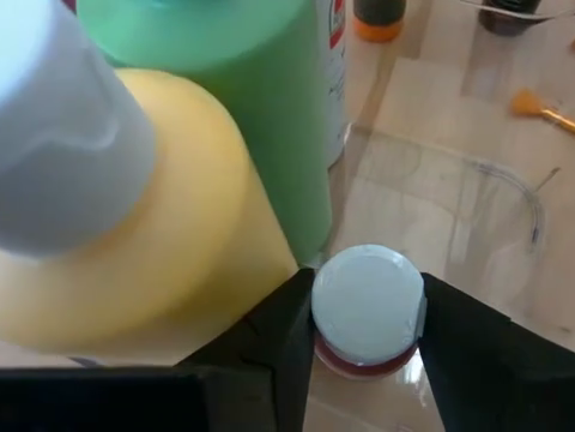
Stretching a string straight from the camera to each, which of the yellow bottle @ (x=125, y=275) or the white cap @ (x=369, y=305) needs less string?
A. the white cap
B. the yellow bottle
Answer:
B
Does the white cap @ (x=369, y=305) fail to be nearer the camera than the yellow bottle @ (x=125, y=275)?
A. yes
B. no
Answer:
A
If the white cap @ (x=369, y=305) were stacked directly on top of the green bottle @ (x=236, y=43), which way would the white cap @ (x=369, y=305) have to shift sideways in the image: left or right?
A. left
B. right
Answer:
A
